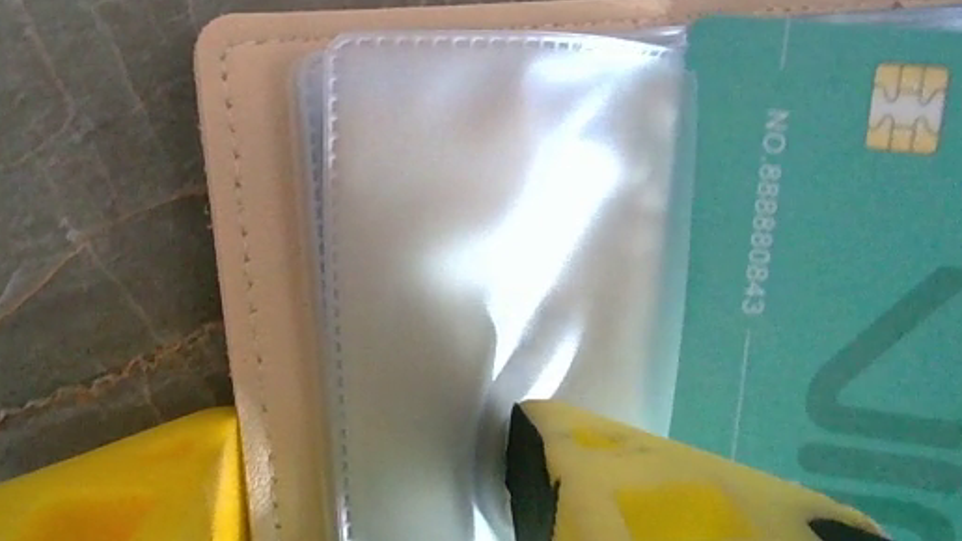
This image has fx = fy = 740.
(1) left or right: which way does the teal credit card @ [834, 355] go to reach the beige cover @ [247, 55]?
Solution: left
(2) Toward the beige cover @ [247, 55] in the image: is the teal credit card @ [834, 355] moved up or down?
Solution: up
